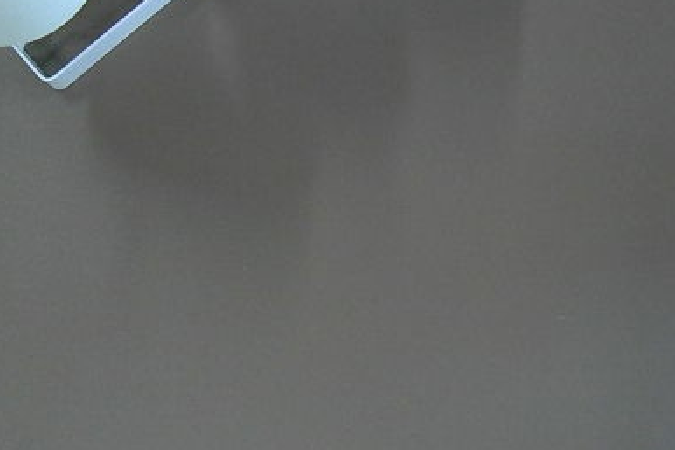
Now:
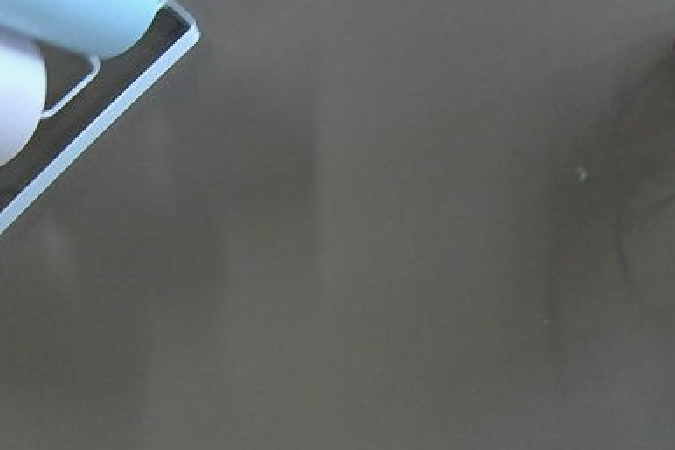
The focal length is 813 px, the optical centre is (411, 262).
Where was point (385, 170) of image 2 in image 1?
[604, 1]
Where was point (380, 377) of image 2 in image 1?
[568, 237]
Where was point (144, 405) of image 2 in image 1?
[301, 228]
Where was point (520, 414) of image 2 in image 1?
out of view
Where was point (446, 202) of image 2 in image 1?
[670, 49]
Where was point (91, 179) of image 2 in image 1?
out of view
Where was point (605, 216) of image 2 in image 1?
out of view
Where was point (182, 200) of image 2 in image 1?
[367, 2]
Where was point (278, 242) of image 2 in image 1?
[471, 67]
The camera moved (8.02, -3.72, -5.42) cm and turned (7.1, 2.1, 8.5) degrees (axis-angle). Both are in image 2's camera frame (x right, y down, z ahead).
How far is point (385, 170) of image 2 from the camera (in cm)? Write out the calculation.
Match in image 1: (604, 1)
Lens distortion: small
With the camera's turn undone = (604, 1) rotated by (-7.1, -2.1, -8.5) degrees = (535, 87)
Parallax in x = 535 − 385 = 150 px
Pixels from centre = 535 − 411 = 124 px
Depth = (focal length × move right − pixels from centre × move ahead) ÷ parallax = (813 × 8.02 − 124 × (-5.42)) ÷ 150 = (6520.26 − (-672.08)) ÷ 150 = 7192.34 ÷ 150 = 47.9 cm
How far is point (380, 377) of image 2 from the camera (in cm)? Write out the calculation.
Match in image 1: (568, 237)
Lens distortion: small
With the camera's turn undone = (568, 237) rotated by (-7.1, -2.1, -8.5) degrees = (540, 317)
Parallax in x = 540 − 380 = 160 px
Pixels from centre = 540 − 411 = 129 px
Depth = (focal length × move right − pixels from centre × move ahead) ÷ parallax = (813 × 8.02 − 129 × (-5.42)) ÷ 160 = (6520.26 − (-699.18)) ÷ 160 = 7219.44 ÷ 160 = 45.1 cm
